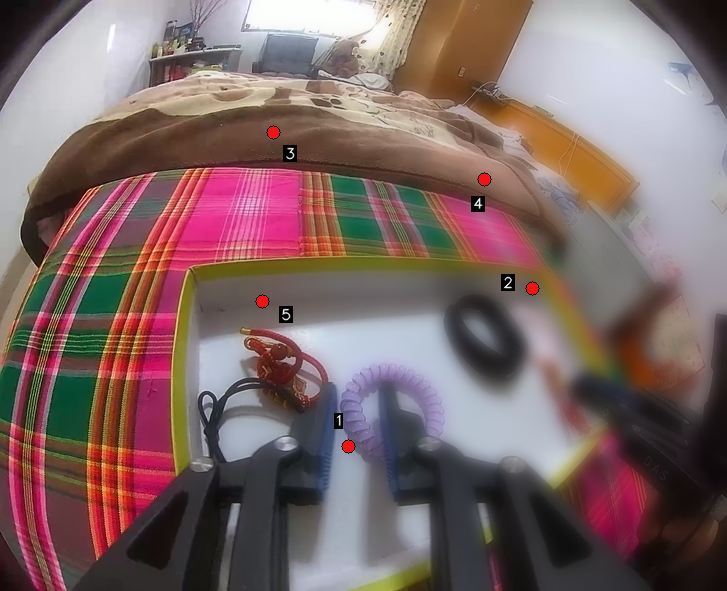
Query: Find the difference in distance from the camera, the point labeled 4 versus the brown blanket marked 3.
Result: ~183 millimetres
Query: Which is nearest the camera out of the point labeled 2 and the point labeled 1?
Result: the point labeled 1
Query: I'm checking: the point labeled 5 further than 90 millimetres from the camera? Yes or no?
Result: yes
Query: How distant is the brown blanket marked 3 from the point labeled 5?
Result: ~530 millimetres
